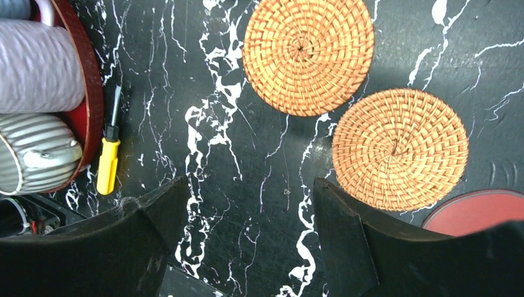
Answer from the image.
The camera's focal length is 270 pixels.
Lateral offset, tool tip to the mauve cup at 42,88? Give it in centimeters. No need to be exact. left: 22 centimetres
Along the gripper's axis, how far is the mauve cup at 42,88 ahead of the jaws? Give it in centimeters. No need to be exact. 15 centimetres
You're trying to reach the red coaster at 479,210. Move left or right? right
